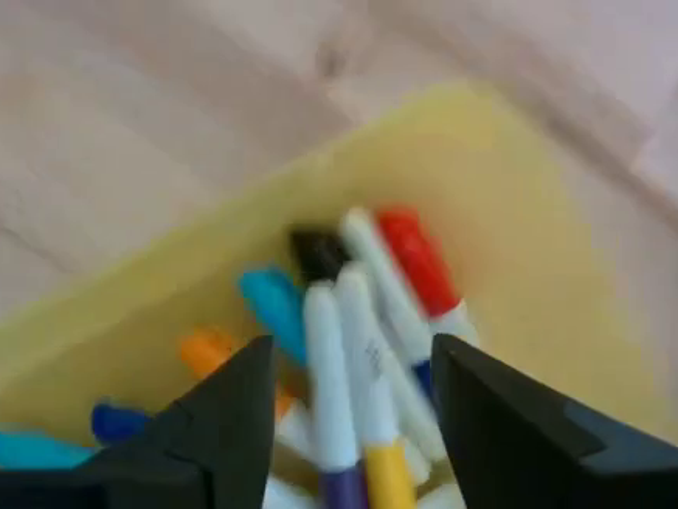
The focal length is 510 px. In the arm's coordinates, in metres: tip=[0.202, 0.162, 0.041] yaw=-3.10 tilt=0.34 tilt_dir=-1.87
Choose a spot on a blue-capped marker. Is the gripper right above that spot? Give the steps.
Blue-capped marker: at (272, 294)
Going straight down, the gripper lands at: (337, 339)
Gap right in the picture: about -0.018 m
Gap up in the picture: about 0.012 m
Picture right, in the arm's axes = (cos(yaw), sin(yaw)) = (cos(-3.10), sin(-3.10)) = (-0.999, -0.042)
Picture up, in the arm's axes = (-sin(yaw), cos(yaw)) = (0.042, -0.999)
Move = gap right * picture right + gap up * picture up = -0.018 * (-0.999, -0.042) + 0.012 * (0.042, -0.999) = (0.018, -0.011) m
Goal = tip + move = (0.202, 0.162) + (0.018, -0.011) = (0.220, 0.151) m
Distance to move = sqrt(0.018^2 + (-0.011)^2) = 0.021 m
Lined up (within 0.02 m)? 0.021 >= 0.02, so no
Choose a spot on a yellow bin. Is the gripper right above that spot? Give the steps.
Yellow bin: at (450, 157)
Going straight down, the gripper lands at: (337, 339)
Gap right in the picture: about 0.043 m
Gap up in the picture: about 0.057 m
Picture right, in the arm's axes = (cos(yaw), sin(yaw)) = (cos(-3.10), sin(-3.10)) = (-0.999, -0.042)
Picture up, in the arm's axes = (-sin(yaw), cos(yaw)) = (0.042, -0.999)
Move = gap right * picture right + gap up * picture up = 0.043 * (-0.999, -0.042) + 0.057 * (0.042, -0.999) = (-0.041, -0.059) m
Goal = tip + move = (0.202, 0.162) + (-0.041, -0.059) = (0.161, 0.103) m
Distance to move = sqrt((-0.041)^2 + (-0.059)^2) = 0.072 m
Lined up (within 0.02 m)? 0.072 >= 0.02, so no
